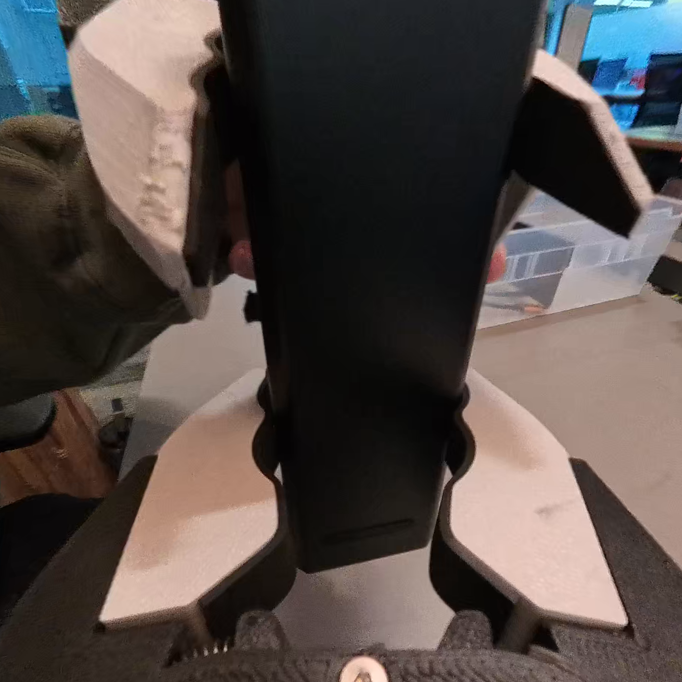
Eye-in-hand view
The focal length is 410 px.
Estimate how far from the lens pixel x=478, y=379 is. Measure in centimeters. Around 11.6 centimeters.
Estimate how far from the lens pixel x=264, y=162 is. Measure in centimeters. Around 7.2 centimeters.
Estimate how far from the lens pixel x=248, y=124 is. Measure in centimeters. Around 7.1 centimeters.
Estimate how far from the lens pixel x=313, y=344 is. Measure in centimeters. Around 8.6 centimeters.
Estimate how far from the lens pixel x=232, y=632 is. Measure in centimeters. Around 6.3 centimeters.
